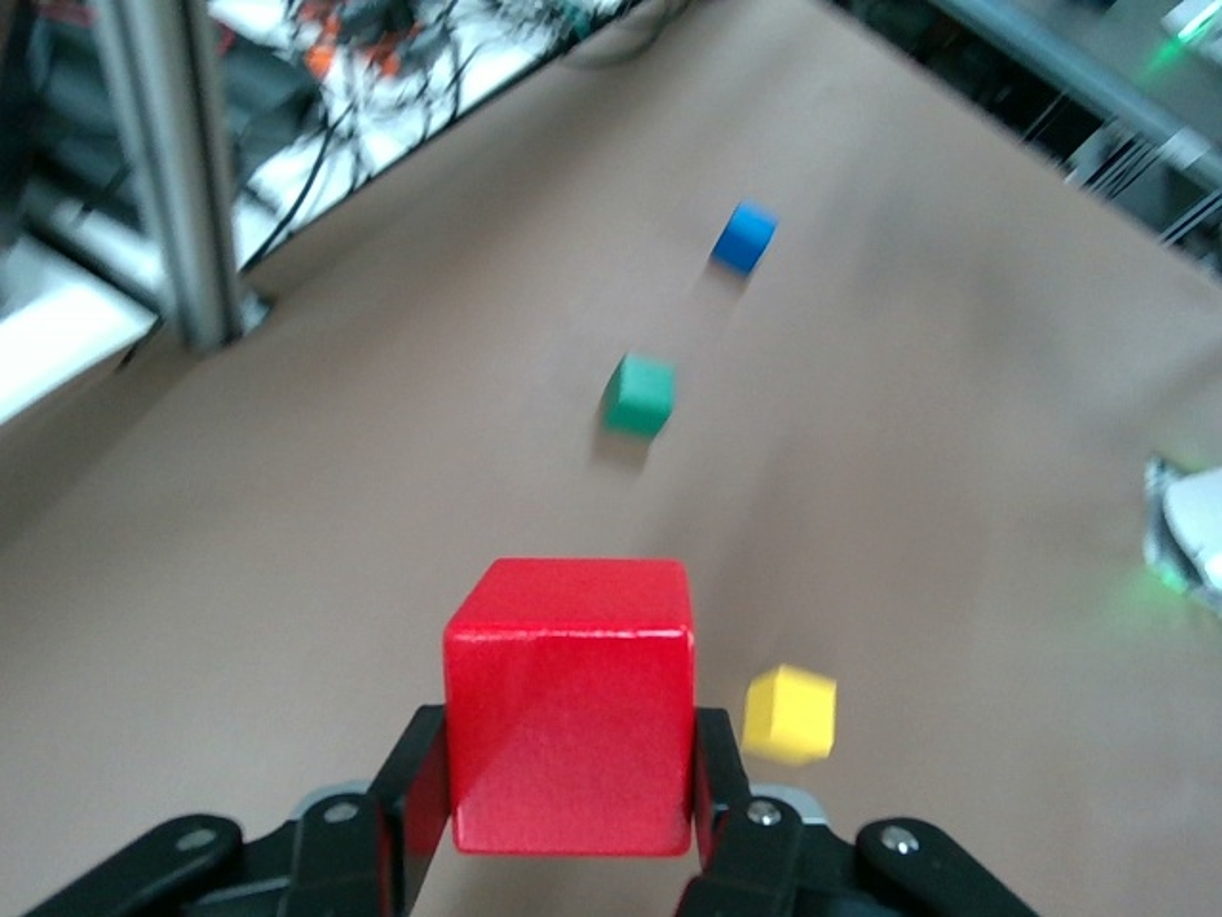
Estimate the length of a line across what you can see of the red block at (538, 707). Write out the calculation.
Real size ≈ 4.8 cm
Edges: (445, 707), (694, 707)
Apparent size = 694 - 445 = 249 px
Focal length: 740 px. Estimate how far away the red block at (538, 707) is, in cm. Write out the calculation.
Distance from the camera = focal length * real size / apparent size = 740 * 4.8 / 249 = 14.3 cm
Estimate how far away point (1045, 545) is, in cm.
81.0
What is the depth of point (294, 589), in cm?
51.2
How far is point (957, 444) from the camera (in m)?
0.84
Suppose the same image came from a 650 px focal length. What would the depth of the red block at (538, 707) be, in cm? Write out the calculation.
Distance from the camera = focal length * real size / apparent size = 650 * 4.8 / 249 = 12.5 cm
